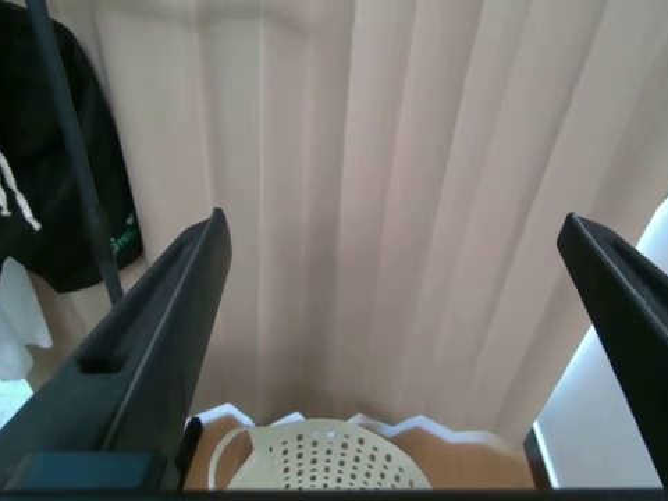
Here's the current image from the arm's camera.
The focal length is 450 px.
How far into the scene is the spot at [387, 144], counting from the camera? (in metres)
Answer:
0.795 m
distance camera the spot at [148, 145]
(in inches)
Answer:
33.2 in
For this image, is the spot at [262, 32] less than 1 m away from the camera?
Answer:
yes
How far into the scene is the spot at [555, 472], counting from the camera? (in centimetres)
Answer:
109.7 cm
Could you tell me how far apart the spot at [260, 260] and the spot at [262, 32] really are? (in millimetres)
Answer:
456 mm
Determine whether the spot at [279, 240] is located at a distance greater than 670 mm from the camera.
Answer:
yes
